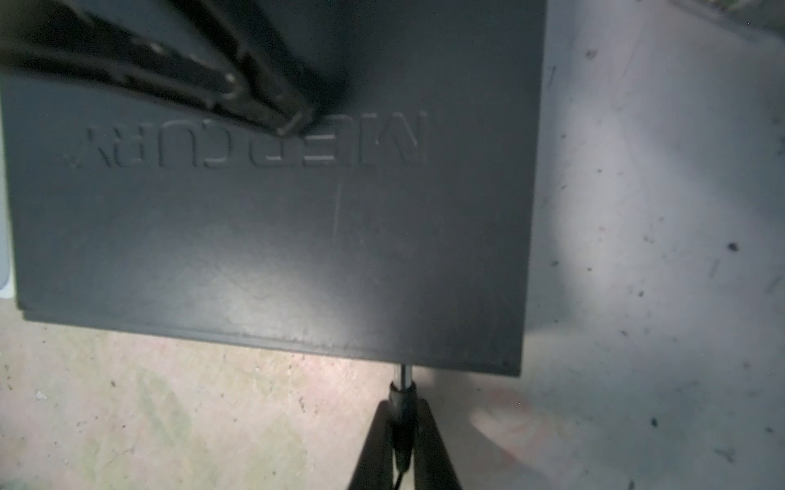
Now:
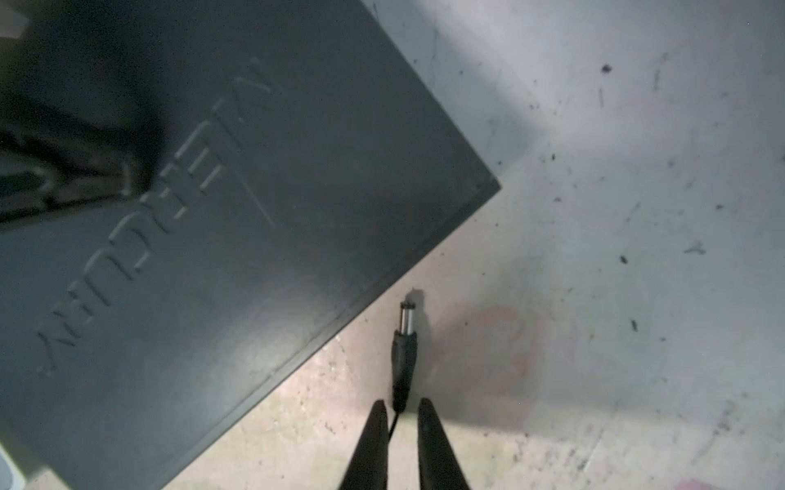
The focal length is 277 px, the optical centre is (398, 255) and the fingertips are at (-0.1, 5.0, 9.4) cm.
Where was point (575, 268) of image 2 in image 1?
[605, 402]
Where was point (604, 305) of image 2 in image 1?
[613, 450]
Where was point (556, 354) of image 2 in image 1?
[544, 467]
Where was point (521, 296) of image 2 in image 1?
[543, 397]
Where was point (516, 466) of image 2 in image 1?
out of view
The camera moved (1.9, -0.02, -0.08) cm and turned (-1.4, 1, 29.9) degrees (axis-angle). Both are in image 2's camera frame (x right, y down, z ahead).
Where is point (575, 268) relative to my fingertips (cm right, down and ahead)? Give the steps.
In image 1: (605, 402)
Lens distortion: small
With the camera's turn undone = (605, 402) rotated by (1.4, -1, -29.9) degrees = (639, 274)
Disparity in x = 639 - 575 = 64 px
Pixels from centre = 639 - 398 = 241 px
Depth = (focal length · move right - pixels from centre · move ahead) / disparity = (277 · 1.9 - 241 · (-0.08)) / 64 = (526.3 - (-19.28)) / 64 = 545.58 / 64 = 8.5 cm
Right of the camera = (x - centre x) · depth / focal length = (575 - 398) · 8.5 / 277 = 5.4 cm
Down from the camera = (y - centre y) · depth / focal length = (268 - 255) · 8.5 / 277 = 0.4 cm
Offset = (right, down, depth) - fingertips = (5.4, 0.4, 8.5) - (-0.1, 5.0, 9.4) = (5.5, -4.6, -0.9) cm
Is that point where the fingertips would close? no
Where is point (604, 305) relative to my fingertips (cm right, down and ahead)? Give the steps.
In image 1: (613, 450)
Lens distortion: small
With the camera's turn undone = (613, 450) rotated by (1.4, -1, -29.9) degrees = (668, 310)
Disparity in x = 668 - 604 = 64 px
Pixels from centre = 668 - 398 = 270 px
Depth = (focal length · move right - pixels from centre · move ahead) / disparity = (277 · 1.9 - 270 · (-0.08)) / 64 = (526.3 - (-21.6)) / 64 = 547.9 / 64 = 8.6 cm
Right of the camera = (x - centre x) · depth / focal length = (604 - 398) · 8.6 / 277 = 6.4 cm
Down from the camera = (y - centre y) · depth / focal length = (305 - 255) · 8.6 / 277 = 1.6 cm
Offset = (right, down, depth) - fingertips = (6.4, 1.6, 8.6) - (-0.1, 5.0, 9.4) = (6.5, -3.4, -0.8) cm
Is that point where the fingertips would close? no
